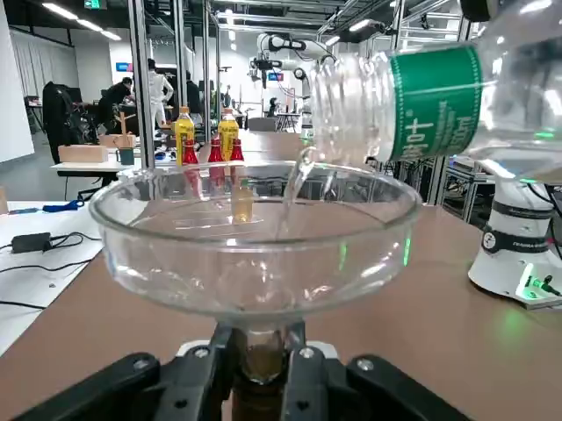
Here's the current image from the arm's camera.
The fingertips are thirty-one centimetres off the table.
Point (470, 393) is zero centimetres above the table.
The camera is forty-one centimetres above the table.
